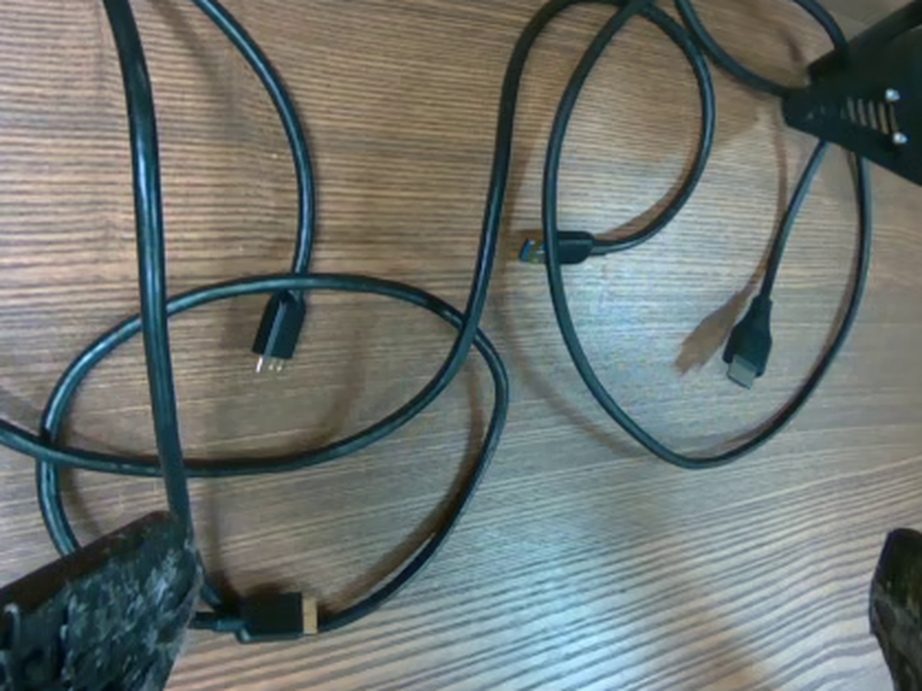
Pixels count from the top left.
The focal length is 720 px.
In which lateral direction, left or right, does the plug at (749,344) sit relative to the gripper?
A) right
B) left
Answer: A)
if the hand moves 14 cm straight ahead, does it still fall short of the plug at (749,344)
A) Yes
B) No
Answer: A)
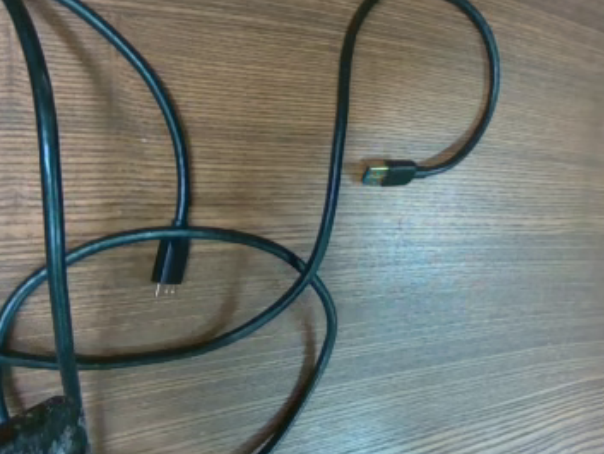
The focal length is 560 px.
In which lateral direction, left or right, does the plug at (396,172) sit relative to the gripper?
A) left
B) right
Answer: B)
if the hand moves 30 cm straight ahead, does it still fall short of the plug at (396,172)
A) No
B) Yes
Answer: A)
